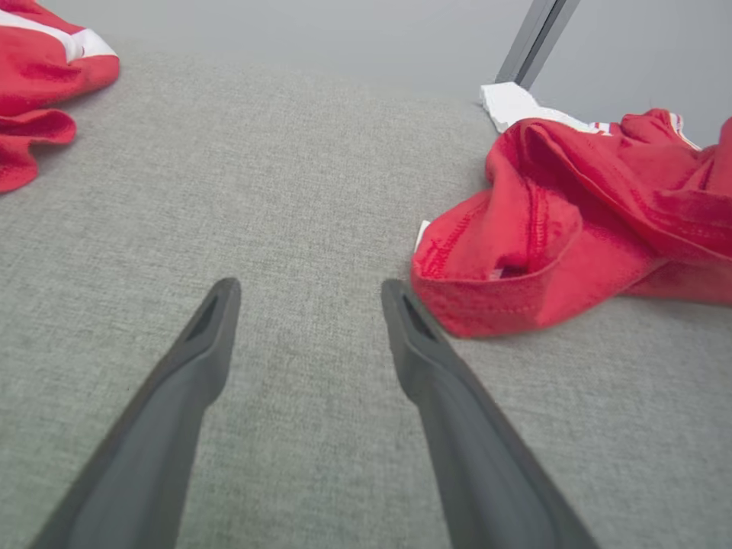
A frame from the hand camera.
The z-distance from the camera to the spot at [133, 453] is 57 millimeters.
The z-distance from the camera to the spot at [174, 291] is 133 millimeters.
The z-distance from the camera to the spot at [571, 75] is 607 millimeters.
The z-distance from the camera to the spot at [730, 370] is 172 millimeters.
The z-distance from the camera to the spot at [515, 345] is 154 millimeters.
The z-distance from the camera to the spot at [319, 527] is 104 millimeters.
